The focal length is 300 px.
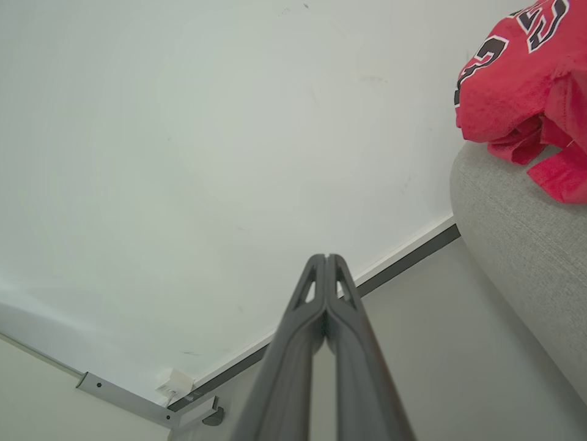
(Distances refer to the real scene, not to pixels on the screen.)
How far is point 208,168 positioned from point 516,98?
56.8 cm

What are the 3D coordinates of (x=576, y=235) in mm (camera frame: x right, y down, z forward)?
(210, 10, 195)

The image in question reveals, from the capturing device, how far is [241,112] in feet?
2.001

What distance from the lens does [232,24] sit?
0.542m

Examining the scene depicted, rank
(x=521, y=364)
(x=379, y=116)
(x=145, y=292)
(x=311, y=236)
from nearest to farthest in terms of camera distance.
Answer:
(x=521, y=364) → (x=379, y=116) → (x=311, y=236) → (x=145, y=292)

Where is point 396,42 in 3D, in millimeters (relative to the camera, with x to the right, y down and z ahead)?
(182, -314, 531)

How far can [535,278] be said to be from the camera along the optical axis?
0.229 m

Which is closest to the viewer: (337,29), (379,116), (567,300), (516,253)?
(567,300)

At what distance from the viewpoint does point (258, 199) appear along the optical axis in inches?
27.37

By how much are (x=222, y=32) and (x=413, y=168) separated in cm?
44.2

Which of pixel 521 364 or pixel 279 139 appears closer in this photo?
pixel 521 364

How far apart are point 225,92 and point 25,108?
15.30 inches

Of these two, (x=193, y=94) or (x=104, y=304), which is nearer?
(x=193, y=94)

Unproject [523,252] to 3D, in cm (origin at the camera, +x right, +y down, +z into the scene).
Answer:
(20.7, 2.8, 24.5)

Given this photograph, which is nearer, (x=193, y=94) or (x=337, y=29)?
(x=337, y=29)

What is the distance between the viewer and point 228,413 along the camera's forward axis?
2.867 ft

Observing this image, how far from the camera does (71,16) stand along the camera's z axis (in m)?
0.553

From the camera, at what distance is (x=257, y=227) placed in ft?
2.395

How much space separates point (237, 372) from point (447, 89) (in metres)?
0.991

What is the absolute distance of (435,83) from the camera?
555 mm

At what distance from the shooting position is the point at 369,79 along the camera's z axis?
56.3 cm

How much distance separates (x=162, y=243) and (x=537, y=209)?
2.462 feet

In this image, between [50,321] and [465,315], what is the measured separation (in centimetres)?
112.7
